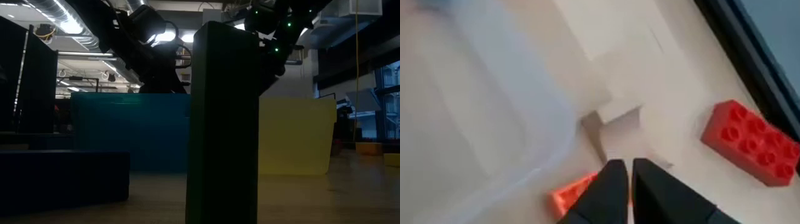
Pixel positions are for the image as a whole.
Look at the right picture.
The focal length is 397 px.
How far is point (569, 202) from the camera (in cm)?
22.5
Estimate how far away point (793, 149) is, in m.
0.271
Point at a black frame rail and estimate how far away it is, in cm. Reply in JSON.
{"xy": [747, 33], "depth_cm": 28.5}
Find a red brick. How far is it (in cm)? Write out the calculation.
Pixel: (751, 145)
Edge pixels: (710, 115), (796, 172)
Size in the image = sqrt((796 - 710)^2 + (172 - 115)^2) = 103 px
True size ≈ 6.9 cm
Depth = focal length * true size / size in the image = 397 * 6.9 / 103 = 26.6 cm
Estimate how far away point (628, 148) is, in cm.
25.8
